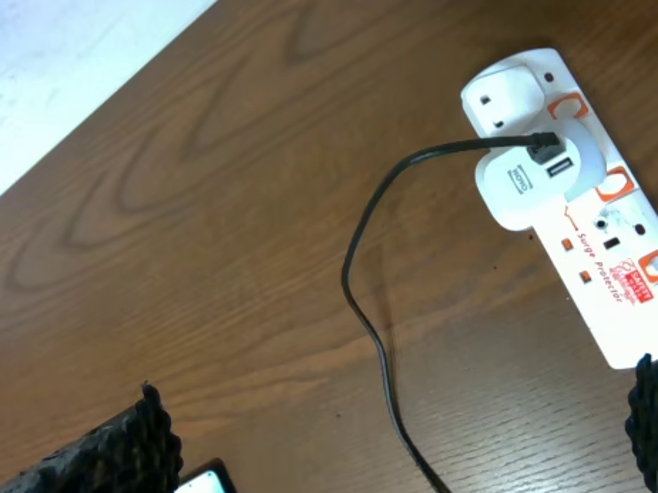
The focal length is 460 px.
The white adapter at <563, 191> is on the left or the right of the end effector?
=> right
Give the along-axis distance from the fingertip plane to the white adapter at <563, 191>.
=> 0.179m
